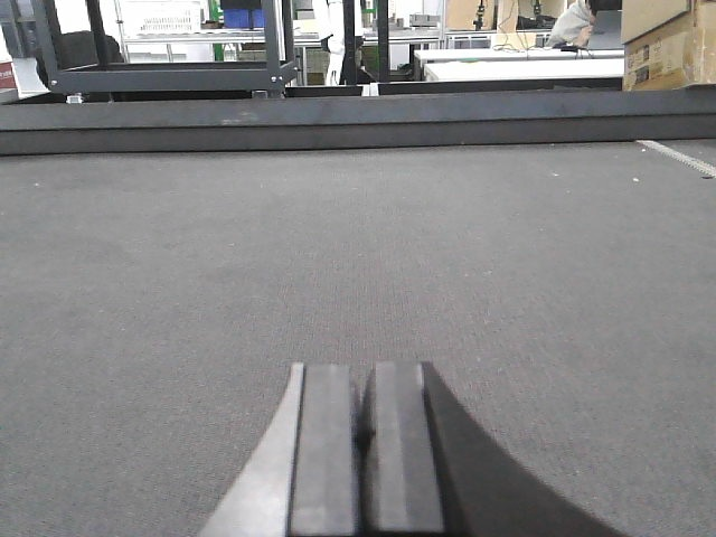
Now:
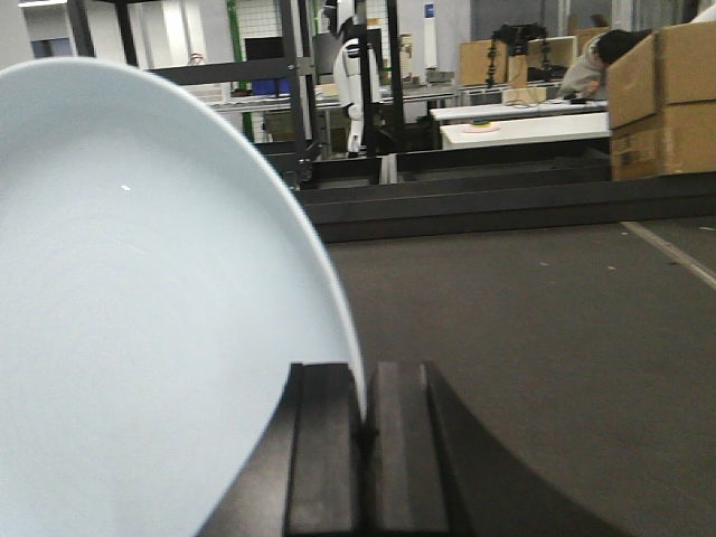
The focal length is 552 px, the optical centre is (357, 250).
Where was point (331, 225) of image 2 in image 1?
[306, 128]
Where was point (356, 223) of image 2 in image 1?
[335, 127]
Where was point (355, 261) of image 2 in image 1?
[332, 166]
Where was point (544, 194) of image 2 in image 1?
[555, 101]
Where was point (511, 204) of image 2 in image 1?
[517, 112]
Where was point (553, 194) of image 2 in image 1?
[565, 101]
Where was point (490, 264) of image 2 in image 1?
[492, 174]
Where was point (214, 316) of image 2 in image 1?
out of view
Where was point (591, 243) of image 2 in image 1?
[607, 158]
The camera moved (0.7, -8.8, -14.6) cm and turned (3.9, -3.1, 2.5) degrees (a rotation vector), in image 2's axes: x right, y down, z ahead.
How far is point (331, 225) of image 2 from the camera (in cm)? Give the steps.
In image 1: (306, 128)
Lens distortion: small
Without the rotation = (306, 128) rotated by (-3.9, 3.1, -2.5) degrees = (332, 169)
Disparity in y = 169 − 225 = -56 px
Pixels from centre = 169 − 250 = -81 px
Depth = (focal length × move down − pixels from centre × move ahead) / disparity = (552 × (-8.8) − (-81) × (-14.6)) / (-56) = (-4857.6 − 1182.6) / (-56) = -6040.2 / (-56) = 107.9 cm
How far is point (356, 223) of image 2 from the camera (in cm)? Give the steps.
In image 1: (335, 127)
Lens distortion: small
Without the rotation = (335, 127) rotated by (-3.9, 3.1, -2.5) degrees = (361, 166)
Disparity in y = 166 − 223 = -57 px
Pixels from centre = 166 − 250 = -84 px
Depth = (focal length × move down − pixels from centre × move ahead) / disparity = (552 × (-8.8) − (-84) × (-14.6)) / (-57) = (-4857.6 − 1226.4) / (-57) = -6084 / (-57) = 106.7 cm
